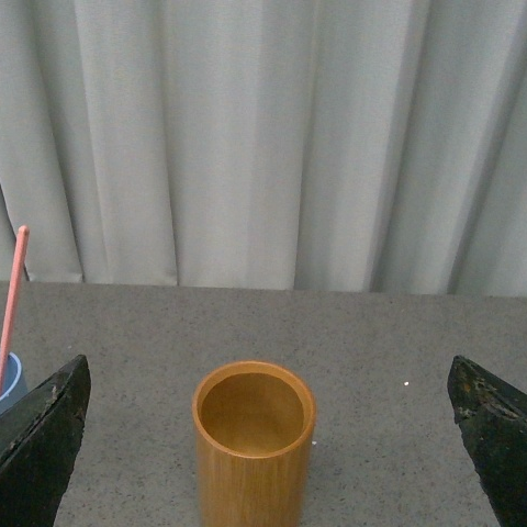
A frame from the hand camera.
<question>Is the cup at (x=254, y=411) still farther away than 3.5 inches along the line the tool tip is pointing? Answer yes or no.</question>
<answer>Yes.</answer>
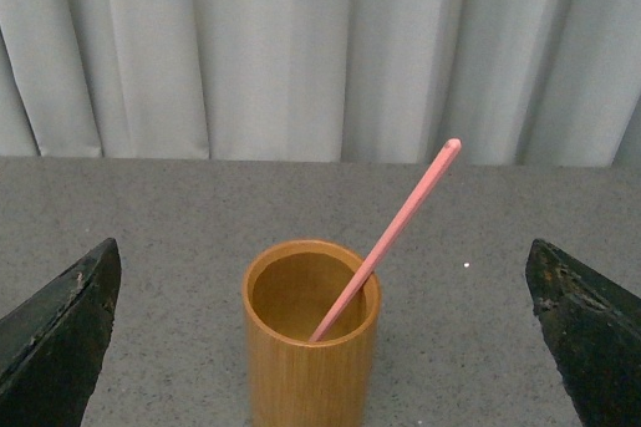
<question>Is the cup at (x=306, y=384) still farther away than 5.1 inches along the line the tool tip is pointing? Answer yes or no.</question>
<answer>No.</answer>
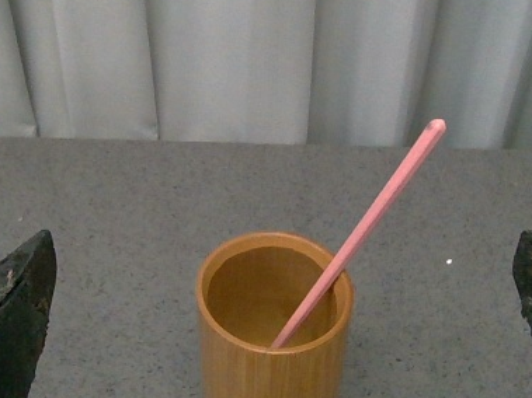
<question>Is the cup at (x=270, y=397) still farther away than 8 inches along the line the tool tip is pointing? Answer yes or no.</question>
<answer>No.</answer>
